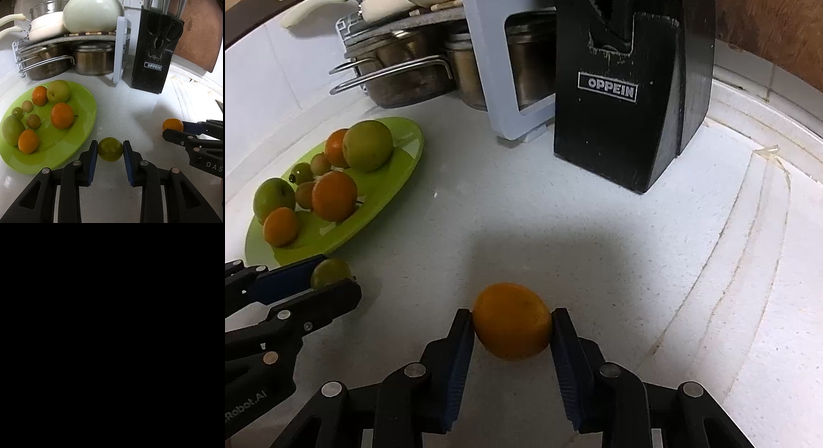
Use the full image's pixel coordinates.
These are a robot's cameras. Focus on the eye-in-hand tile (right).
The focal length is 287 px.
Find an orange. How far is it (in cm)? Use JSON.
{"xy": [511, 320], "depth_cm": 10.5}
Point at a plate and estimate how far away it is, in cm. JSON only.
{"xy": [405, 147], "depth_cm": 24.0}
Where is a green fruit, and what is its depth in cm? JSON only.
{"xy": [329, 271], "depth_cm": 13.9}
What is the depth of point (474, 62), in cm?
24.8
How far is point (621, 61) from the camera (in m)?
0.134
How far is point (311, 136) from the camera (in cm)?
39.1
